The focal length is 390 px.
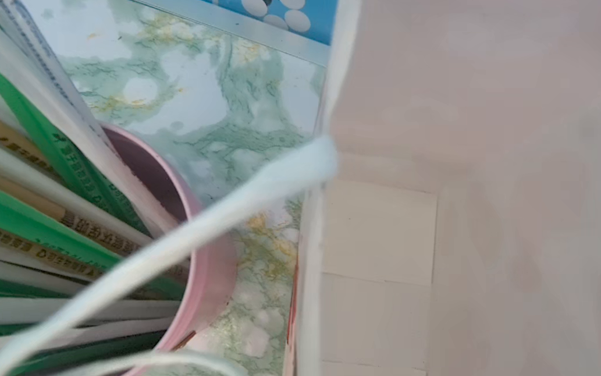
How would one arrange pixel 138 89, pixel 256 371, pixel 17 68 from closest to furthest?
pixel 17 68 < pixel 256 371 < pixel 138 89

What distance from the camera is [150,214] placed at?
19.1 centimetres

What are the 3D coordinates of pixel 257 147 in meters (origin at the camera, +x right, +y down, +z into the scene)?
(-0.035, -0.030, 0.331)

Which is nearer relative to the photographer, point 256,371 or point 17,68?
point 17,68

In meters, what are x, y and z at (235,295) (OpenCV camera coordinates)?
(-0.050, 0.081, 0.304)

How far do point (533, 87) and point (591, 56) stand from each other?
0.02m

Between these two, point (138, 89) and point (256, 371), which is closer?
point (256, 371)

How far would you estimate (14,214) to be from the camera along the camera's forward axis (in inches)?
5.33

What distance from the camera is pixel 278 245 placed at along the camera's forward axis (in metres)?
0.32

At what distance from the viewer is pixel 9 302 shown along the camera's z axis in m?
0.15

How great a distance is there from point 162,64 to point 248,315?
21.1cm

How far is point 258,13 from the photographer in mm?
375

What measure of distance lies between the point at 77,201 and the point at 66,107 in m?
0.04

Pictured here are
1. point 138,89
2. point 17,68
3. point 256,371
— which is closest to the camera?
point 17,68

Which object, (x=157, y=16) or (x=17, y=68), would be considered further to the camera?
(x=157, y=16)

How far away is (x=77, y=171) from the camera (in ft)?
0.53

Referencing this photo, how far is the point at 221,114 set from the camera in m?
0.34

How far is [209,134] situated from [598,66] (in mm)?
261

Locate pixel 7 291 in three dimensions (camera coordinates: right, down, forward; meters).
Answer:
(-0.118, 0.040, 0.152)

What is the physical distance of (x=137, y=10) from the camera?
349 millimetres

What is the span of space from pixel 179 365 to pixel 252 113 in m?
0.20

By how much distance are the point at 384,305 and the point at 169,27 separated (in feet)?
0.94

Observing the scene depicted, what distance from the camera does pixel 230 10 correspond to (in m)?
0.38
